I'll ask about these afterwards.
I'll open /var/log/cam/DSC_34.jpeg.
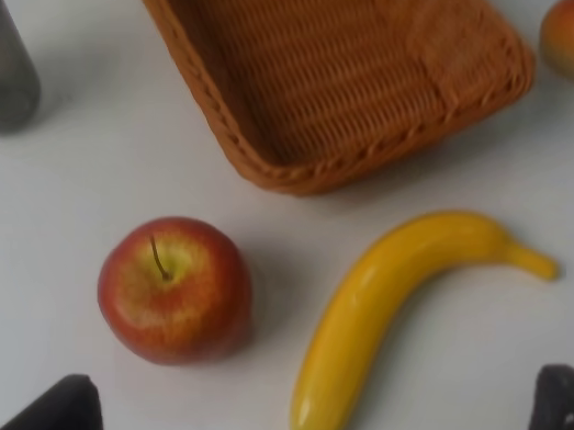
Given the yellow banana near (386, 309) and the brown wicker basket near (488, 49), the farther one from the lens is the brown wicker basket.
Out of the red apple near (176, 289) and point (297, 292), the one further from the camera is point (297, 292).
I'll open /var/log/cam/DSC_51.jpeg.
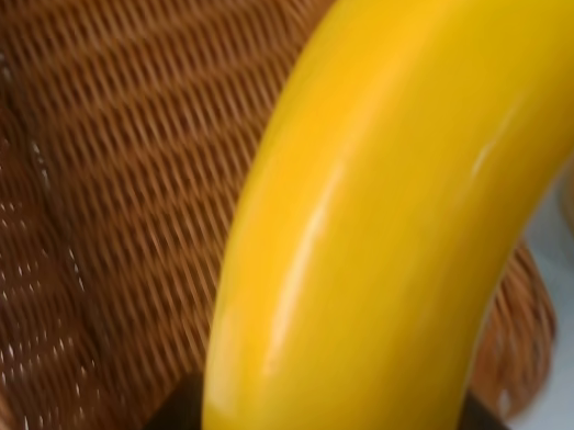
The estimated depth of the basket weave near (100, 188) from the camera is 12 in.
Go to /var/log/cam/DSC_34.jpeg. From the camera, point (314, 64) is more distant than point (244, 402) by 5 in.
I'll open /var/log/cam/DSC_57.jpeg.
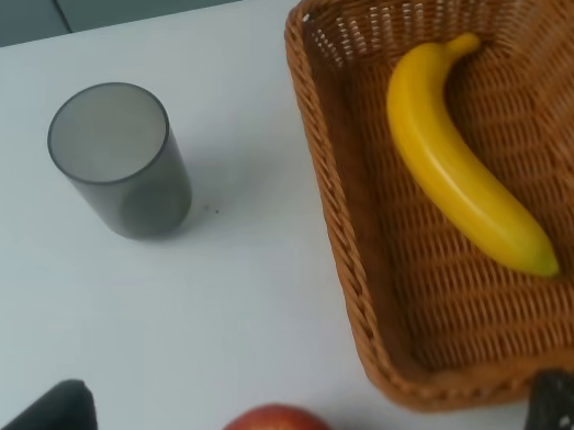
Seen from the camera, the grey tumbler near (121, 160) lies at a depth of 16 in.
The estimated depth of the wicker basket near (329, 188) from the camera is 16 in.
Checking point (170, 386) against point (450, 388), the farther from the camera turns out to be point (170, 386).
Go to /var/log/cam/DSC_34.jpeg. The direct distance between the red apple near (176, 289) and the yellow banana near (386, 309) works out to 5 in.
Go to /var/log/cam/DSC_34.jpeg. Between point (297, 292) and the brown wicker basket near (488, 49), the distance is 8 in.
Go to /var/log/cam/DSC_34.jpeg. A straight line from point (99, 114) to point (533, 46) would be 13 in long.
